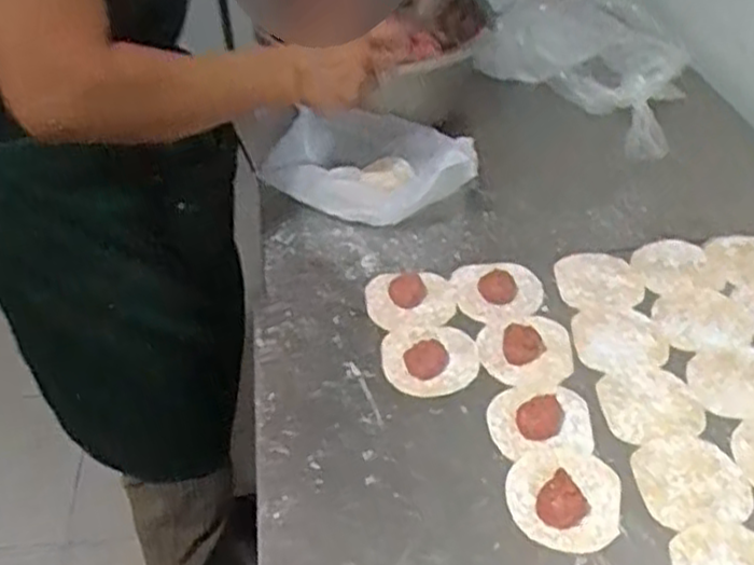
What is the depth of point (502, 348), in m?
0.67
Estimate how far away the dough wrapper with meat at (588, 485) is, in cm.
56.5
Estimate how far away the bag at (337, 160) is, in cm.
83.4
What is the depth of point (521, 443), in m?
0.62
